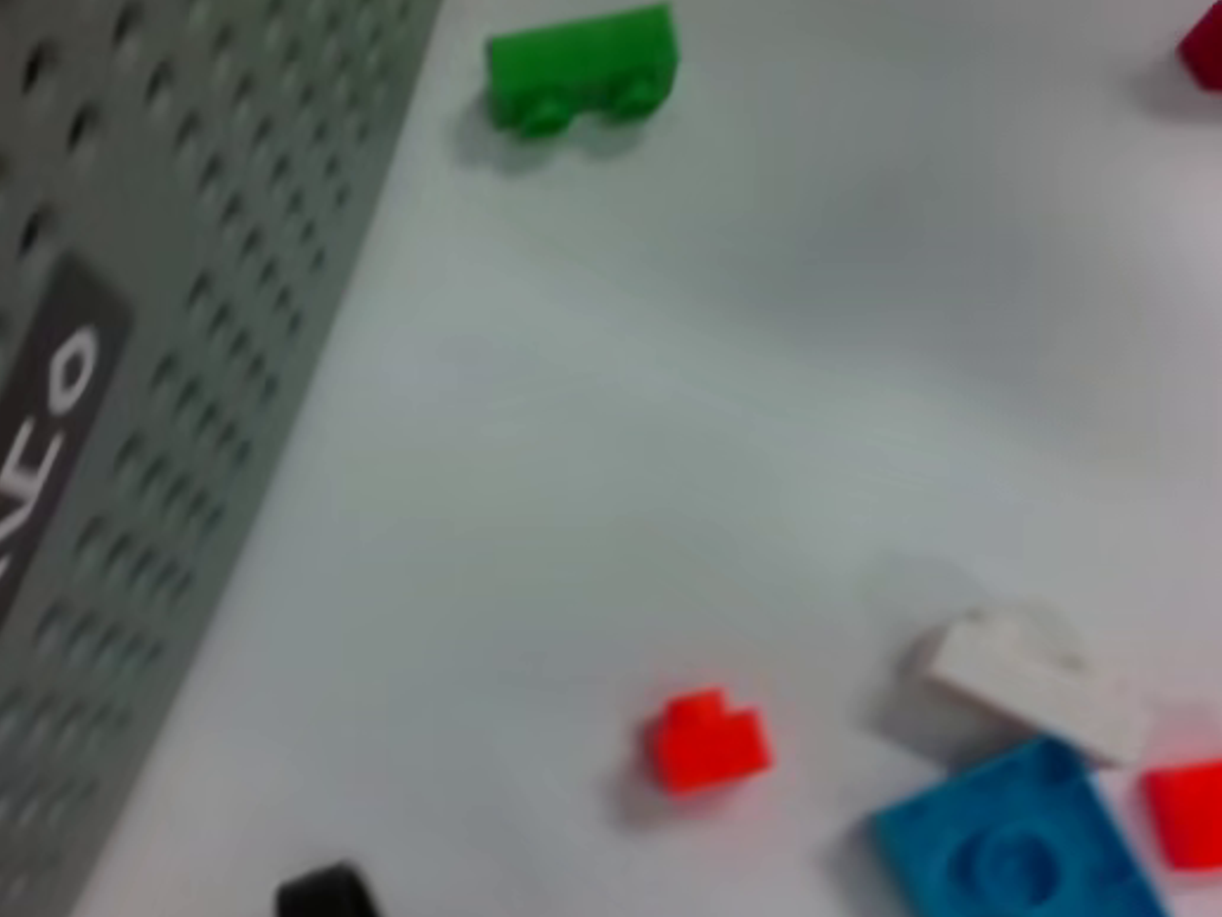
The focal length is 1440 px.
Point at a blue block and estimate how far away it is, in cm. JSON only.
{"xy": [1021, 880], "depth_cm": 21.6}
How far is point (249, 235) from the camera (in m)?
0.17
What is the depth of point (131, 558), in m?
0.17
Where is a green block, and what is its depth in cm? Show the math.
Pixel: (612, 65)
Edge pixels: (489, 93), (677, 56)
Size in the image = √((677 - 489)² + (93 - 56)²) = 192 px
Real size ≈ 3.2 cm
Distance = focal length · real size / size in the image = 1440 · 3.2 / 192 = 24.0 cm
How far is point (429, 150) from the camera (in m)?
0.25
